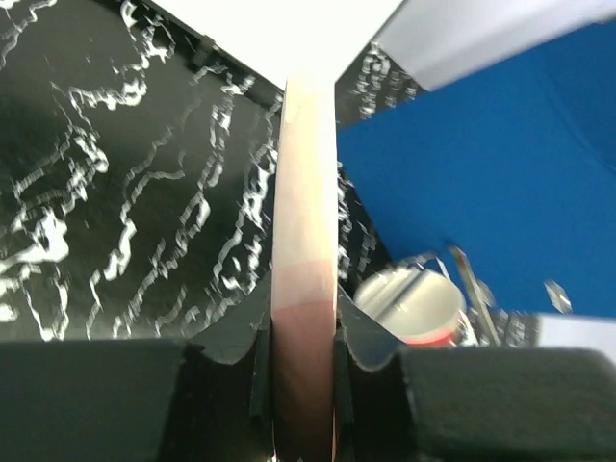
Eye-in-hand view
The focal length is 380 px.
How far does the camera sit from the surface at (95, 52)?

0.326m.

Depth comparison between the surface at (391, 289) and the surface at (542, 168): which is farther?

The surface at (391, 289).

Depth reading at the surface at (148, 243)?

0.340m.

